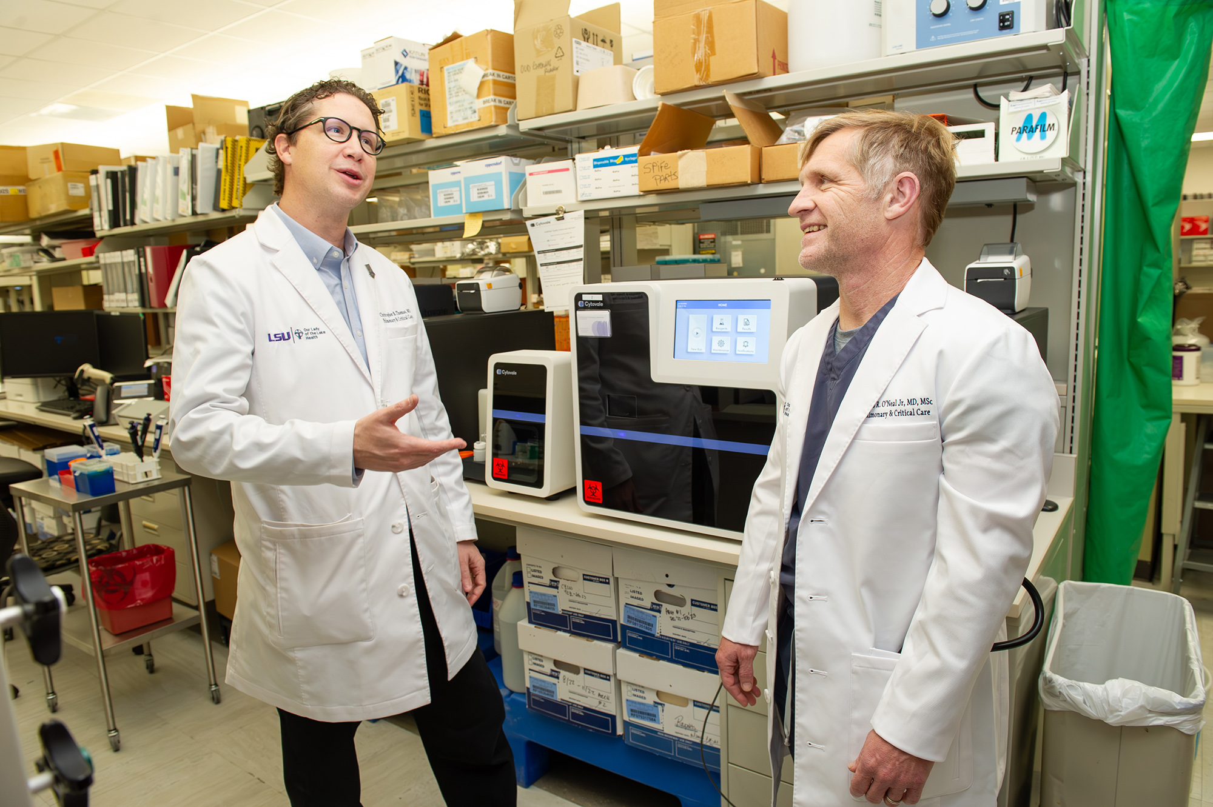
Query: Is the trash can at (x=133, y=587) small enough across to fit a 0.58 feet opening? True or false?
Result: false
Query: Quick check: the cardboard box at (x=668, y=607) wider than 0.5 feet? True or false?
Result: true
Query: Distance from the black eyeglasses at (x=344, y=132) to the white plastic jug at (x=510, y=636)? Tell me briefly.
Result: approx 4.1 feet
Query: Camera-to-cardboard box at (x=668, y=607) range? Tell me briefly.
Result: Around 6.3 feet.
